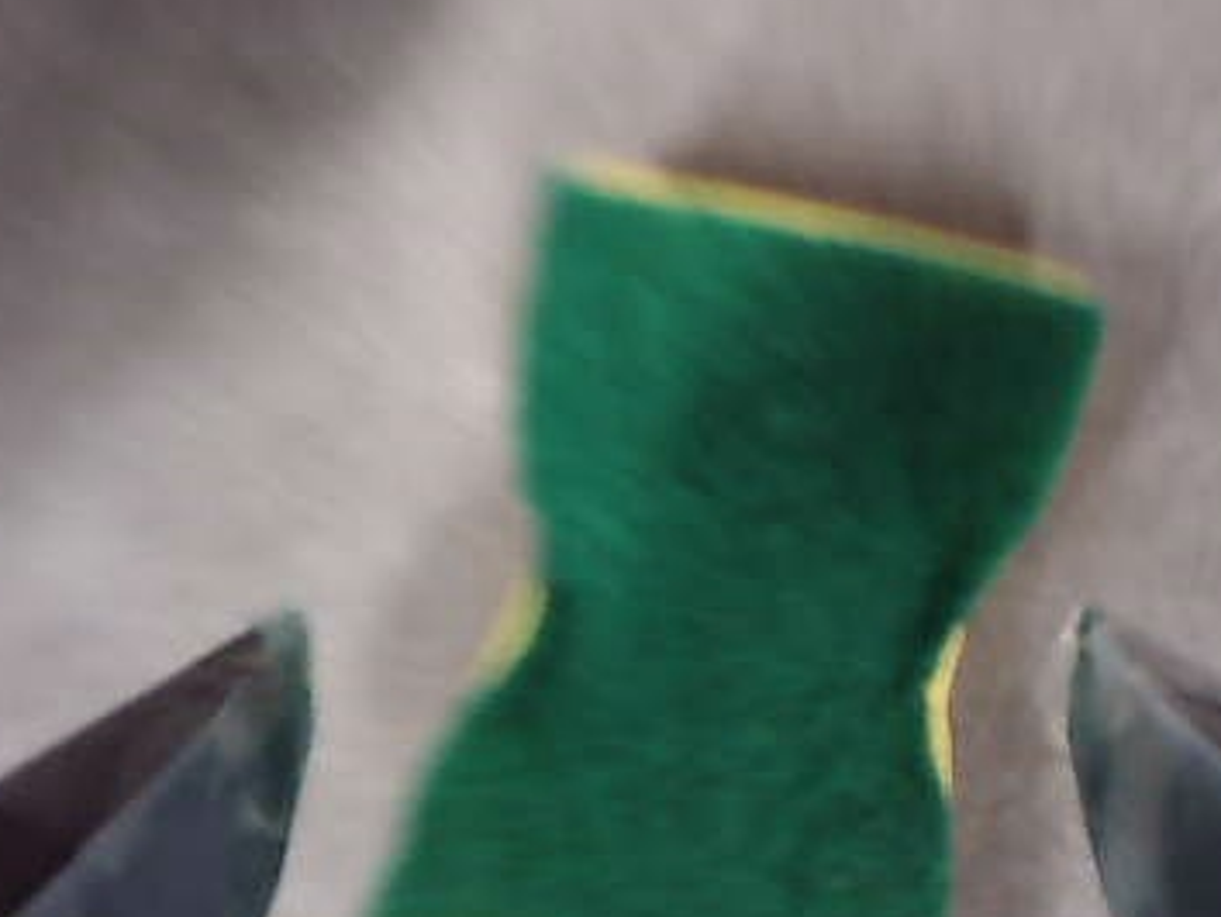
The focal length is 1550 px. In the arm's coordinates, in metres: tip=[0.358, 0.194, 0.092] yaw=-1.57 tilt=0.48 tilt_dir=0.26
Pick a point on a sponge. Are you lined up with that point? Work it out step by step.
Sponge: at (753, 687)
Spot straight below the gripper: (739, 616)
Gap right in the image ≈ 0.002 m
Gap up in the image ≈ -0.007 m
Image right, in the arm's axes = (cos(yaw), sin(yaw)) = (cos(-1.57), sin(-1.57)) = (0.001, -1.000)
Image up, in the arm's axes = (-sin(yaw), cos(yaw)) = (1.000, 0.001)
Move = gap right · image right + gap up · image up = 0.002 · (0.001, -1.000) + (-0.007) · (1.000, 0.001) = (-0.007, -0.002) m
Target = tip + move = (0.358, 0.194) + (-0.007, -0.002) = (0.351, 0.192) m
Length of the move = √((-0.007)² + (-0.002)²) = 0.007 m
Lined up (within 0.02 m)? 0.007 < 0.02, so yes
